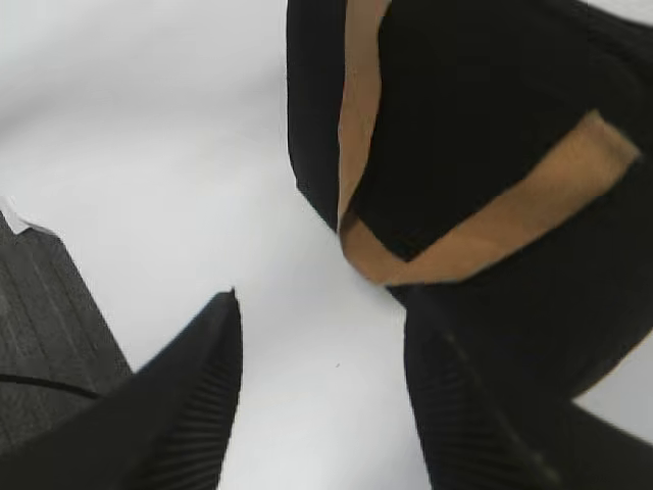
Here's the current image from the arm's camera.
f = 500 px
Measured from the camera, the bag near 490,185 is 0.229 m away.
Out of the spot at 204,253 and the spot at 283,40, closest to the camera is the spot at 204,253.
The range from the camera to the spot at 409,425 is 0.309 m.
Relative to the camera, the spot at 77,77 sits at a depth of 0.532 m.
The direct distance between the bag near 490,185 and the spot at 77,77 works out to 0.475 m.
